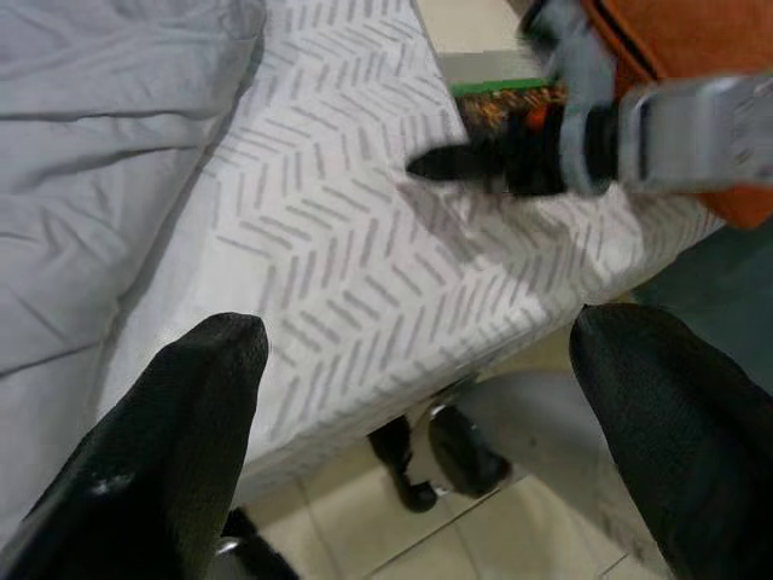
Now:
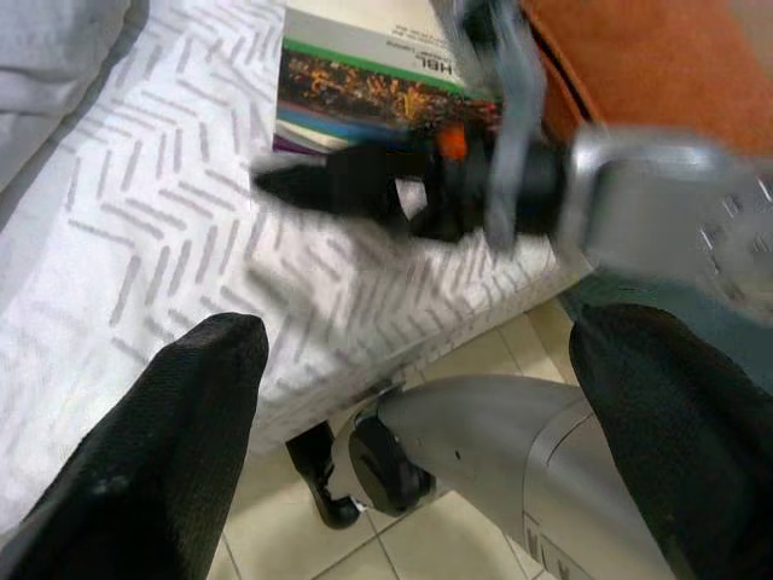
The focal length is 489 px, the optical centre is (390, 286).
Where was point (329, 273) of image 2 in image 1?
[435, 278]
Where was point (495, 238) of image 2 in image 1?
moved
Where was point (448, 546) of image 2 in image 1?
[522, 533]
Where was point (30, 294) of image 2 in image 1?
[192, 301]
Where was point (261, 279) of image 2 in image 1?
[376, 284]
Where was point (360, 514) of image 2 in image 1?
[438, 498]
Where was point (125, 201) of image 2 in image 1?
[258, 217]
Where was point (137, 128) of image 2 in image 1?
[263, 152]
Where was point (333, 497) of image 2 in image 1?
[412, 482]
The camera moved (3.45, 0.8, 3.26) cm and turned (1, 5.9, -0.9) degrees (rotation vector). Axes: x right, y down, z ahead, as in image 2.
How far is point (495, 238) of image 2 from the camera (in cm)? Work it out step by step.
Same point in image 1: it moved, so can't triangulate
Estimated depth ≈ 21.3 cm
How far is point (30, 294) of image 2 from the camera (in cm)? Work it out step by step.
Same point in image 1: (192, 301)
Lens distortion: small
Corrected for the turn = (192, 301) rotated by (-1, -5.9, 0.9) degrees = (130, 307)
Parallax in x = 130 − 30 = 100 px
Pixels from centre = 130 − 390 = -260 px
Depth = (focal length × move right − pixels from centre × move ahead) / parallax = (489 × 3.45 − (-260) × 3.26) / 100 = (1687.05 − (-847.6)) / 100 = 2534.65 / 100 = 25.3 cm
